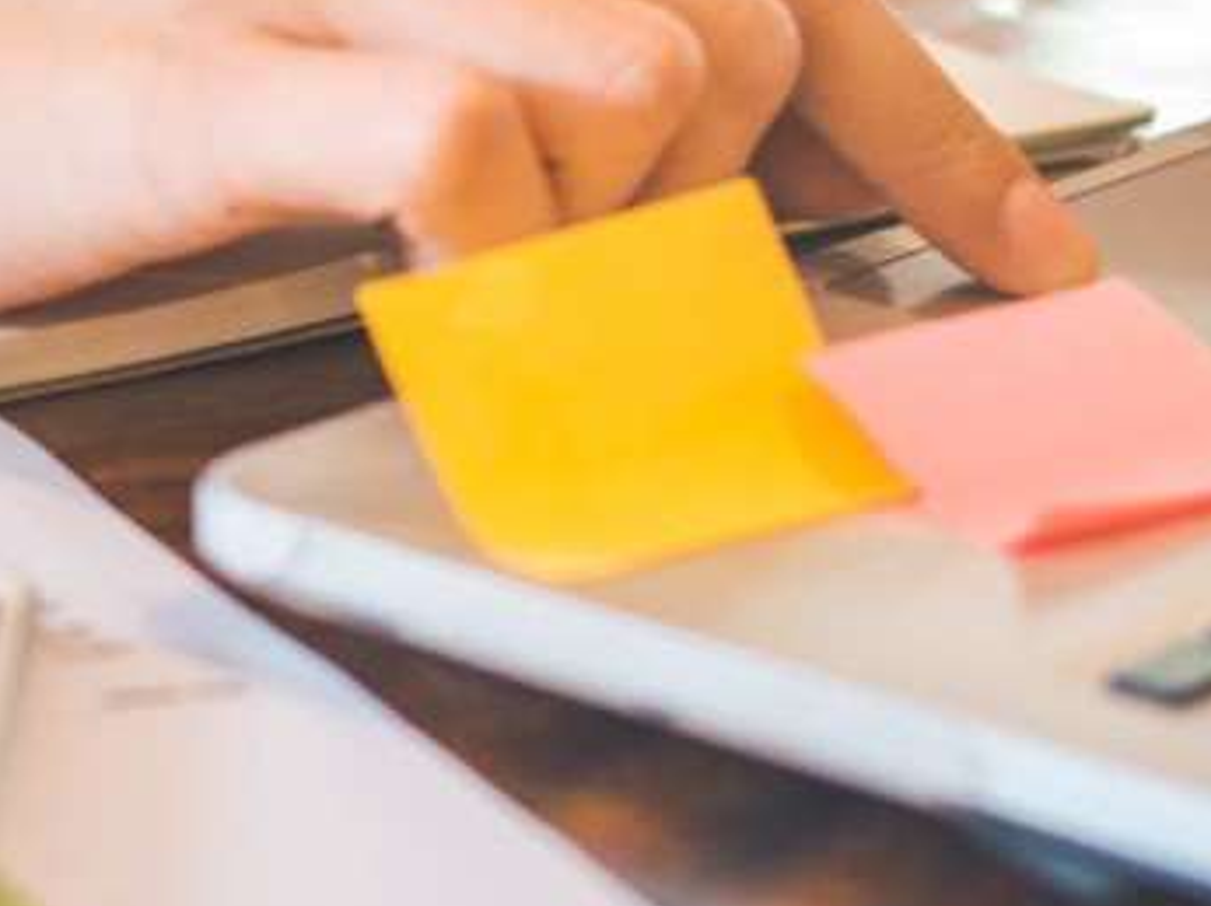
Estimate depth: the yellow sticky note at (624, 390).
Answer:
58.6 centimeters
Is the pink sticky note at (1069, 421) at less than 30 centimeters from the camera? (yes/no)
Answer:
no
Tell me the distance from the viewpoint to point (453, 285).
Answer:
58.7 centimeters
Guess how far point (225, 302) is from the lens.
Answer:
67.2 centimeters
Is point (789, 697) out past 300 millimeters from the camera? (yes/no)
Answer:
yes
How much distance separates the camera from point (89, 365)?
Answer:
66.3 centimeters
